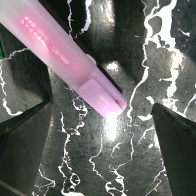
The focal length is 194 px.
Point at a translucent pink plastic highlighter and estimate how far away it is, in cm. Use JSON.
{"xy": [52, 52], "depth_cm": 11.5}
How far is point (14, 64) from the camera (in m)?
0.13
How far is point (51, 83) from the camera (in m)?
0.14
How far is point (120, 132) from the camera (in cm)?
18.9
